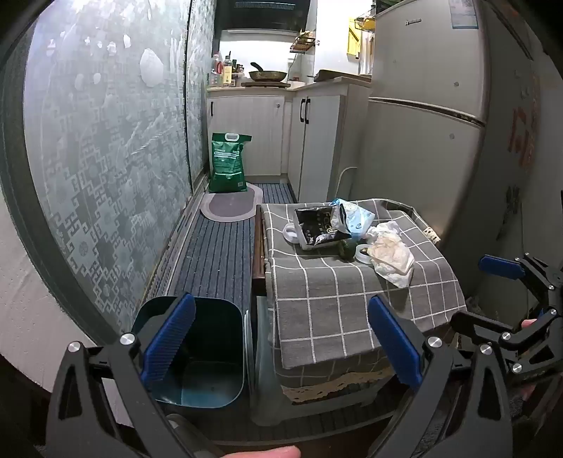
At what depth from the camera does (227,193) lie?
145.8cm

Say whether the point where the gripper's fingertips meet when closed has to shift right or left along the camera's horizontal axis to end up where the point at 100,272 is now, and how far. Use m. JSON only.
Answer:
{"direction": "left", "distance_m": 0.389}

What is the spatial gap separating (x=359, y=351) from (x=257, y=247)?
0.17 meters

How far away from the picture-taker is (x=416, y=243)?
0.974ft

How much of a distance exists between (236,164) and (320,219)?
4.146 ft

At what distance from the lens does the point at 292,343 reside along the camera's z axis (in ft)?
0.62

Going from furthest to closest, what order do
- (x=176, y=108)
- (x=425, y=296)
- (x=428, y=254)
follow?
(x=176, y=108) → (x=428, y=254) → (x=425, y=296)

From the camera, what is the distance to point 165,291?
26.94 inches

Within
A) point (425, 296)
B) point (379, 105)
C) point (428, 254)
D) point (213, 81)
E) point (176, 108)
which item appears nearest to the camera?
point (425, 296)

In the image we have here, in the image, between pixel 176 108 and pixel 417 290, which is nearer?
pixel 417 290

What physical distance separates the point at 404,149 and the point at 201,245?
911 millimetres

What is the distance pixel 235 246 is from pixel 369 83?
87.2cm

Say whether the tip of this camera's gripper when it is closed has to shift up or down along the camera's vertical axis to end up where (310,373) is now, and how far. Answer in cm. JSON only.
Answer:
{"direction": "down", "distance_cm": 11.7}

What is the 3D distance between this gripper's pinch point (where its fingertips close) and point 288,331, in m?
0.09

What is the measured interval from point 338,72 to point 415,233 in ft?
1.95

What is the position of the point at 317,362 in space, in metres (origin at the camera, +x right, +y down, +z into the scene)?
(0.037, 0.125, 0.181)

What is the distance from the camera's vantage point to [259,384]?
291mm

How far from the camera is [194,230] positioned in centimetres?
108.7

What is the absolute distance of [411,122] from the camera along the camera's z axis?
35.5 centimetres

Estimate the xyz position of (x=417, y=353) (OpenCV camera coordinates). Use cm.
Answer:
(5.4, 4.7, 6.1)

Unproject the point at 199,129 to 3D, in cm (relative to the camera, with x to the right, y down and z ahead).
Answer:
(-56.5, -73.1, 132.8)

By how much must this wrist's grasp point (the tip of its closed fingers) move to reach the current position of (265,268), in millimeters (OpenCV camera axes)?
(-15, 5, 109)

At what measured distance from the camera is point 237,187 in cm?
147.3

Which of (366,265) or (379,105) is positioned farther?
(379,105)

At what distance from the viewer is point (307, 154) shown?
39.59 inches

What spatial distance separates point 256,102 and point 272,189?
25.49 inches

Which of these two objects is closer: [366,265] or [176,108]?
[366,265]
